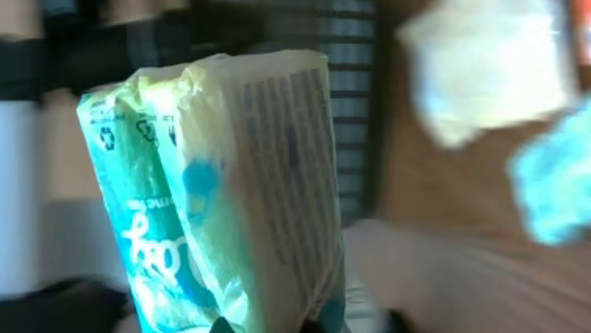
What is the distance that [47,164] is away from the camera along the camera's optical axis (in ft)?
1.603

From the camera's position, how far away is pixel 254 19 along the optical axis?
475 millimetres

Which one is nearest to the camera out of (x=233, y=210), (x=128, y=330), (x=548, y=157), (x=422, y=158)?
(x=233, y=210)

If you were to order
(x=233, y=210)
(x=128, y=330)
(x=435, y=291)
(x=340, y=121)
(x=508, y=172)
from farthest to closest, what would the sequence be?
1. (x=340, y=121)
2. (x=435, y=291)
3. (x=128, y=330)
4. (x=508, y=172)
5. (x=233, y=210)

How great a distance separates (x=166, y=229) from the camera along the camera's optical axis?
0.311ft

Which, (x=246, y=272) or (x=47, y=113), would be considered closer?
(x=246, y=272)

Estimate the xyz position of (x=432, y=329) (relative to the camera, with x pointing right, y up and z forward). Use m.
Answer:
(0.155, -0.184, 0.579)

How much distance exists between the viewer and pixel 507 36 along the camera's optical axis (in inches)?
15.48

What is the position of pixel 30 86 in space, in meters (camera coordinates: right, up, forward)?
(-0.244, 0.074, 0.459)

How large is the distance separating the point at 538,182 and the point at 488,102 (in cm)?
10.6

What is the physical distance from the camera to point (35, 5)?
47.3cm

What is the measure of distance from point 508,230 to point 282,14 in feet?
1.213

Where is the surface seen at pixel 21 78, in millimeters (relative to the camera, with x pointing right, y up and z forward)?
(-251, 80, 455)

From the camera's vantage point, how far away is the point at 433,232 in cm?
57.6

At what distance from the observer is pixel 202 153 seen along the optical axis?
0.076 metres

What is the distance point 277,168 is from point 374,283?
719 millimetres

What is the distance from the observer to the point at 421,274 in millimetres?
608

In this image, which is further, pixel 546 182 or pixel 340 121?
pixel 340 121

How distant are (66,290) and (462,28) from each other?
17.05 inches

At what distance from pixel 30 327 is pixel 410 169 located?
45.1cm

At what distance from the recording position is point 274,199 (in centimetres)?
8.5

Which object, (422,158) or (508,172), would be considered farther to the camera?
(422,158)

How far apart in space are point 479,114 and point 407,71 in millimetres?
224
